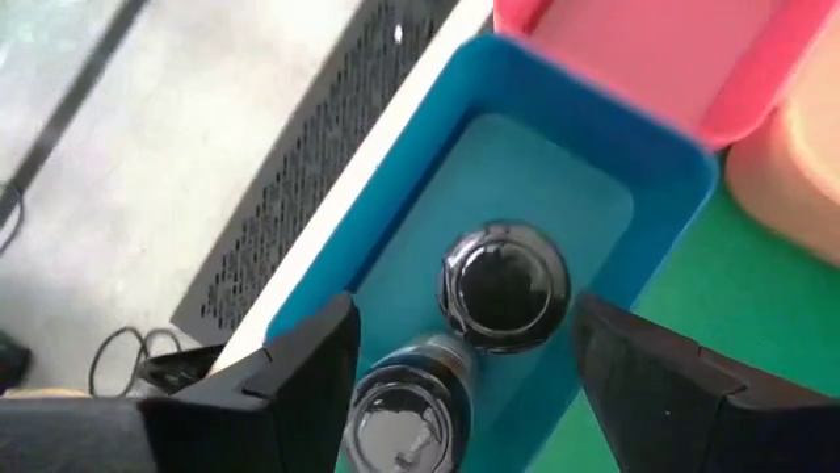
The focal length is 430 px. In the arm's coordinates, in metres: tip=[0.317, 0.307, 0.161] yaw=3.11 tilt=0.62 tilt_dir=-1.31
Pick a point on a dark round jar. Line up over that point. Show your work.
Dark round jar: at (503, 285)
Going straight down, the gripper lands at: (474, 321)
Offset right in the picture ~ 0.010 m
Offset up in the picture ~ 0.011 m
Picture right, in the arm's axes = (cos(yaw), sin(yaw)) = (cos(3.11), sin(3.11)) = (-1.000, 0.032)
Picture up, in the arm's axes = (-sin(yaw), cos(yaw)) = (-0.032, -1.000)
Move = offset right * picture right + offset up * picture up = 0.010 * (-1.000, 0.032) + 0.011 * (-0.032, -1.000) = (-0.010, -0.011) m
New position = tip + move = (0.317, 0.307) + (-0.010, -0.011) = (0.307, 0.296) m
Length of the move = sqrt((-0.010)**2 + (-0.011)**2) = 0.015 m
Already lined up (within 0.02 m)? 0.015 < 0.02, so yes
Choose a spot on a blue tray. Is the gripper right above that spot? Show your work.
Blue tray: at (576, 184)
Going straight down, the gripper lands at: (474, 321)
Offset right in the picture ~ 0.051 m
Offset up in the picture ~ 0.083 m
Picture right, in the arm's axes = (cos(yaw), sin(yaw)) = (cos(3.11), sin(3.11)) = (-1.000, 0.032)
Picture up, in the arm's axes = (-sin(yaw), cos(yaw)) = (-0.032, -1.000)
Move = offset right * picture right + offset up * picture up = 0.051 * (-1.000, 0.032) + 0.083 * (-0.032, -1.000) = (-0.054, -0.081) m
New position = tip + move = (0.317, 0.307) + (-0.054, -0.081) = (0.263, 0.226) m
Length of the move = sqrt((-0.054)**2 + (-0.081)**2) = 0.097 m
Lined up (within 0.02 m)? 0.097 >= 0.02, so no
